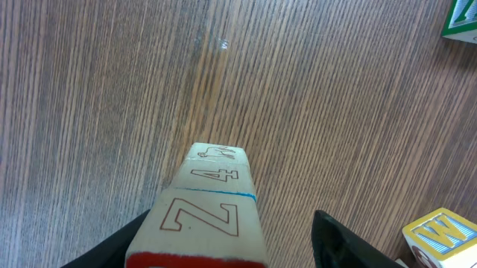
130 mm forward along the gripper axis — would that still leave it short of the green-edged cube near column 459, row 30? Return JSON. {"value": false}
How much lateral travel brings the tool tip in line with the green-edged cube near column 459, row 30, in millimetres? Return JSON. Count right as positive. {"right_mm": 112}
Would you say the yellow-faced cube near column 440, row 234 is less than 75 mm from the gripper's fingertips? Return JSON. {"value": false}
